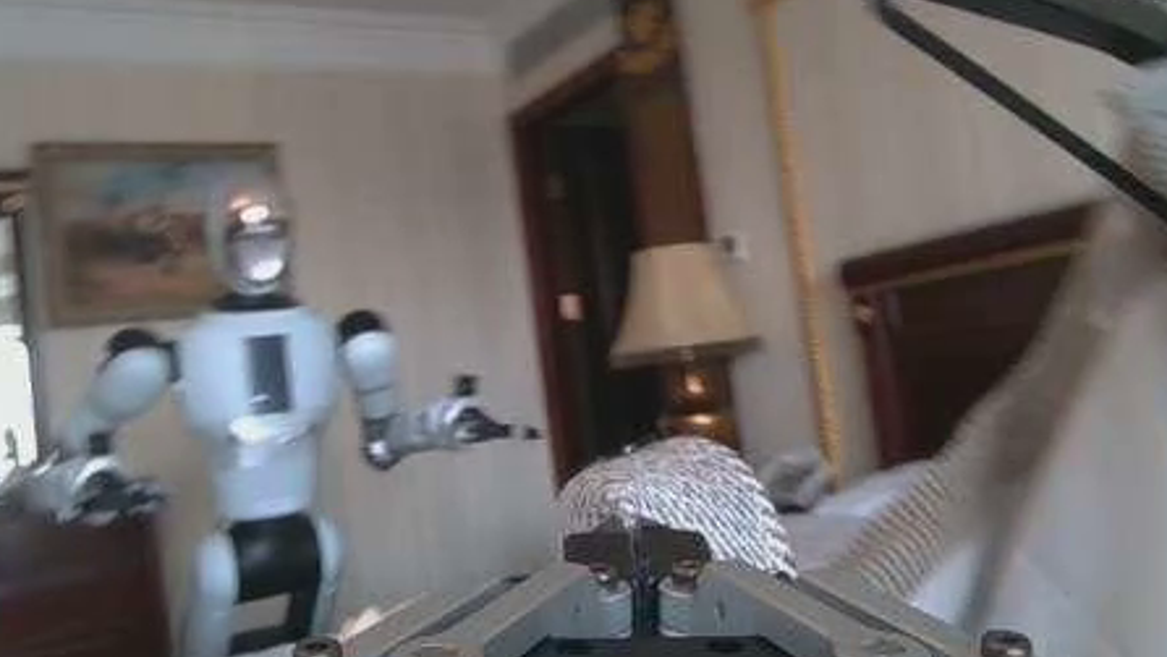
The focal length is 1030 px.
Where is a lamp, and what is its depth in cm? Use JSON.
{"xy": [681, 323], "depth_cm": 284.3}
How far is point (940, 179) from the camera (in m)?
2.463
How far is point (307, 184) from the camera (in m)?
3.826
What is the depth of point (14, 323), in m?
3.215
